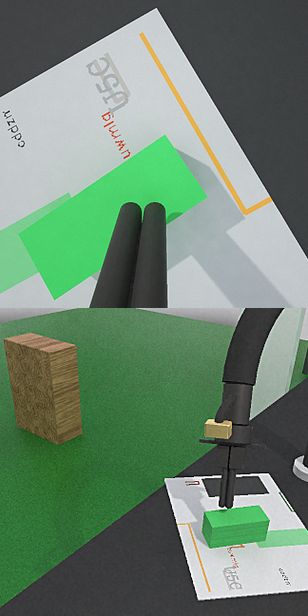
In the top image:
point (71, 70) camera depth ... 22.2 centimeters.
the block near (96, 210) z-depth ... 15.7 centimeters.
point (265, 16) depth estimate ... 20.6 centimeters.
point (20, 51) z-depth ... 23.3 centimeters.
